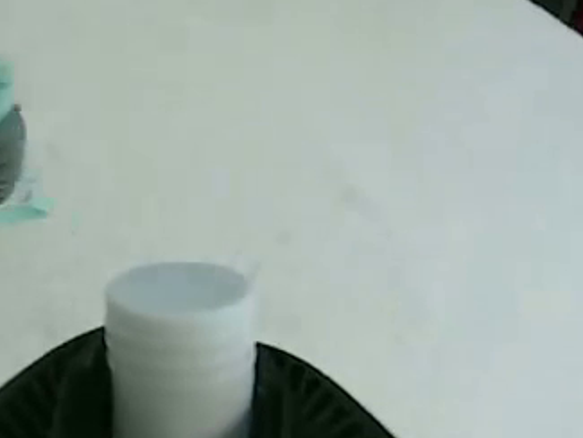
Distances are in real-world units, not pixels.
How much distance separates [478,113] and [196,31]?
152 millimetres

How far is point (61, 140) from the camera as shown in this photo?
35.2 centimetres

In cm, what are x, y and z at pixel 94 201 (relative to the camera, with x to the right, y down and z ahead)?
(-8.7, -0.8, 35.0)

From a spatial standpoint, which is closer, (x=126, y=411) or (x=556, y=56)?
(x=126, y=411)

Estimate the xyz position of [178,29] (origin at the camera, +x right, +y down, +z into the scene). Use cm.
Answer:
(-5.4, -9.1, 38.4)

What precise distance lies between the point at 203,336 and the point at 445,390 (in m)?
0.29

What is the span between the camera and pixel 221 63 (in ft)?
1.27

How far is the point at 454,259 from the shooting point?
40.7cm

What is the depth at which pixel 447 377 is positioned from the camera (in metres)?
0.39

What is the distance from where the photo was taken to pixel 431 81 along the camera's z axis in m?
0.43

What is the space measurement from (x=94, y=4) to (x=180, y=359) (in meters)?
0.29

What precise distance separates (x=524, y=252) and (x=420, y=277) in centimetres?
6.1

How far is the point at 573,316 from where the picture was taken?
0.42 meters

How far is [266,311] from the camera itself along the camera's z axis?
36.6 centimetres

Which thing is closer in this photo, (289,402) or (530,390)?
(289,402)

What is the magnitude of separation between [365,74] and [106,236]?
0.514ft

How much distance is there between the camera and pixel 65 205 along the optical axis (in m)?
0.35

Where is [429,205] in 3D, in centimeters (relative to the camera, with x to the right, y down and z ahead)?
(6.8, -0.7, 40.9)

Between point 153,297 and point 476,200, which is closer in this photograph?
point 153,297

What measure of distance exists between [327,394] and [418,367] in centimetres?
28.1

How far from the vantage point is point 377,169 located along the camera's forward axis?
40.4 centimetres
